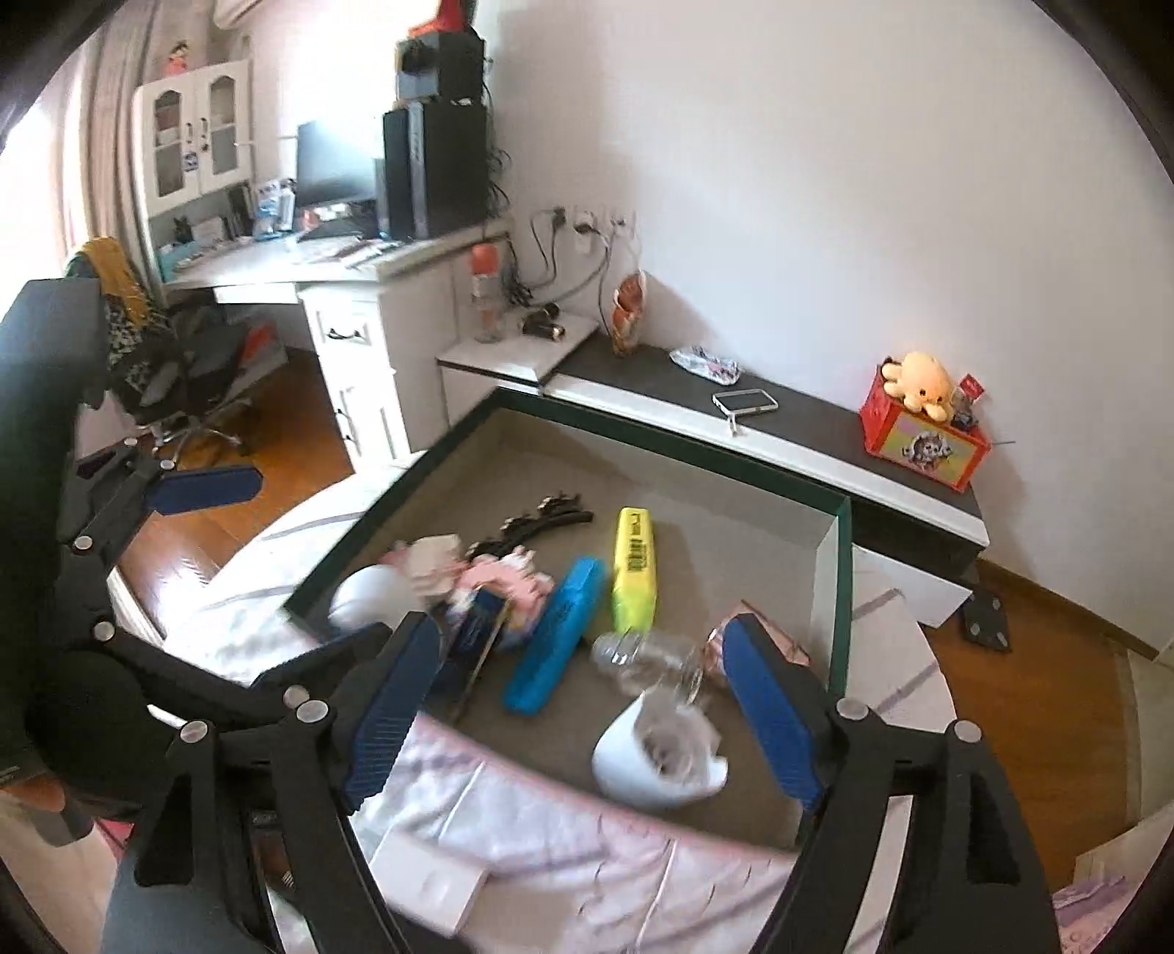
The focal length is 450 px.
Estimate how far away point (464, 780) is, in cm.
19.4
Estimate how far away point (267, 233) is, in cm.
134.5
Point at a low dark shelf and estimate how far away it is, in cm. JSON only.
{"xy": [807, 434], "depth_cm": 96.7}
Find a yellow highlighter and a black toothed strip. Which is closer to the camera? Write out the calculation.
Yellow highlighter: pixel (632, 569), depth ≈ 27.1 cm
Black toothed strip: pixel (529, 525), depth ≈ 30.1 cm
Comparison: 27.1 < 30.1
Closer to the camera: yellow highlighter
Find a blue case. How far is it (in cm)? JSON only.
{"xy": [557, 635], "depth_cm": 23.6}
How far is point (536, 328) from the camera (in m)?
1.132
